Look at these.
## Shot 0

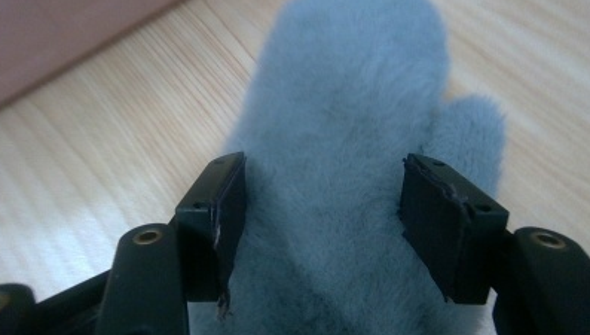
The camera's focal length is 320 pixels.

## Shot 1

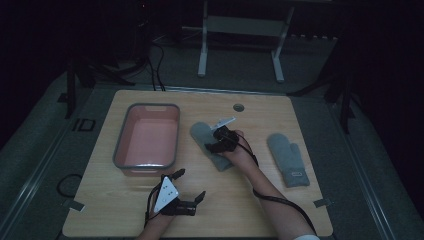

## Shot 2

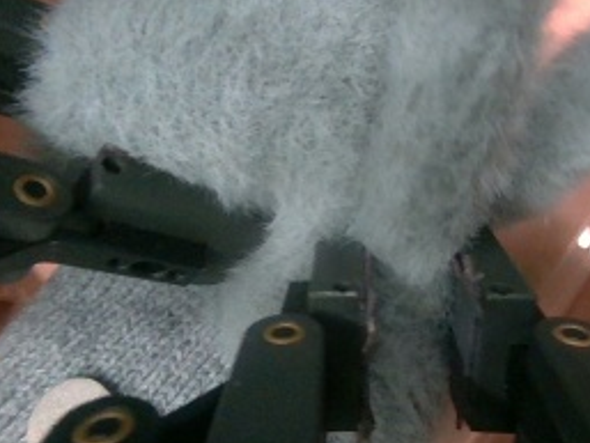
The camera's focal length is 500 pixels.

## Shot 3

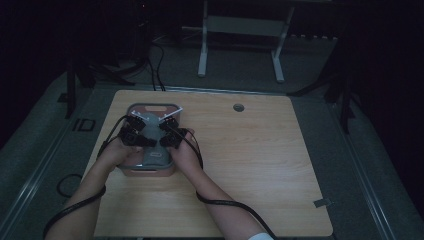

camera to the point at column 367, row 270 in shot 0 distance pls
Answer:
It's 9.6 cm away.
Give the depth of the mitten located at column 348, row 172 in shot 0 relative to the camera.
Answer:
The mitten located at column 348, row 172 in shot 0 sits about 11.2 cm away.
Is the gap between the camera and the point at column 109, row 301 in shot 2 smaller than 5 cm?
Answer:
No.
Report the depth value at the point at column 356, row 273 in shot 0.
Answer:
It's roughly 9.6 cm from the lens.
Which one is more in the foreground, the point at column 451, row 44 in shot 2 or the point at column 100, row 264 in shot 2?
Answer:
Going with the point at column 451, row 44 in shot 2.
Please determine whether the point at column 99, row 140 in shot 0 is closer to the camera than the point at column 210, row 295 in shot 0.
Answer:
No.
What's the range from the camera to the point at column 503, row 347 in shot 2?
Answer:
It's roughly 6.8 cm from the lens.
